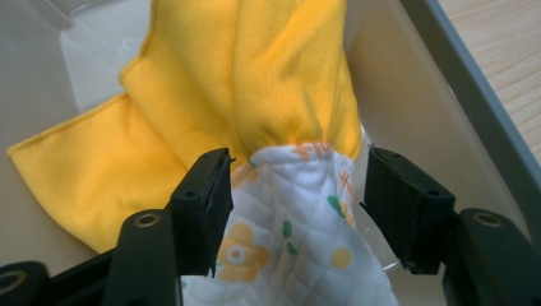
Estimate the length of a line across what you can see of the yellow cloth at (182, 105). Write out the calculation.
True span ~ 14.7 cm
Edges: (18, 166), (341, 47)
Span in pixels = sqrt((341 - 18)**2 + (166 - 47)**2) = 344 px
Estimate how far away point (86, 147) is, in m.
0.135
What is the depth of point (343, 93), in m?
0.134
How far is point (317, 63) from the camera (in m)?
0.107
